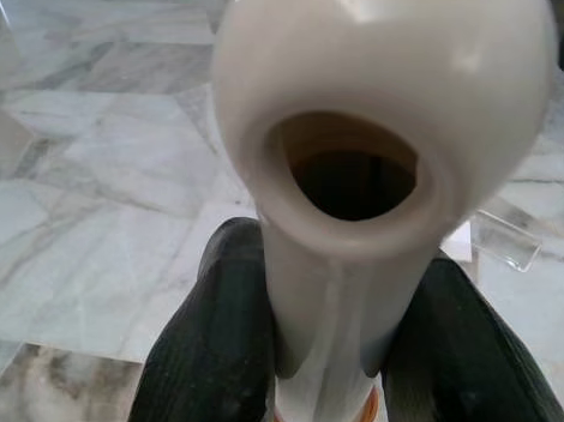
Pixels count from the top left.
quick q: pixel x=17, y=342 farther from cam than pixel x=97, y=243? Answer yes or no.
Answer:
no
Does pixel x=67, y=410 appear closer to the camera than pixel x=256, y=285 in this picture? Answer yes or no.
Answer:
no
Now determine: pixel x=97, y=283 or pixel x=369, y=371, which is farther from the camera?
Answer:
That would be pixel x=97, y=283.
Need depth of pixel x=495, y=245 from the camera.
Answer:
100.6 cm from the camera.
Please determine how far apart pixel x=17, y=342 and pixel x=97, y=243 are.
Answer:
~23.7 cm
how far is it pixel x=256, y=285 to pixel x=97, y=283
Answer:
Around 96.7 cm, point to point.
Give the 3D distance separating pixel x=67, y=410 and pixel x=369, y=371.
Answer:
About 86.6 cm apart.
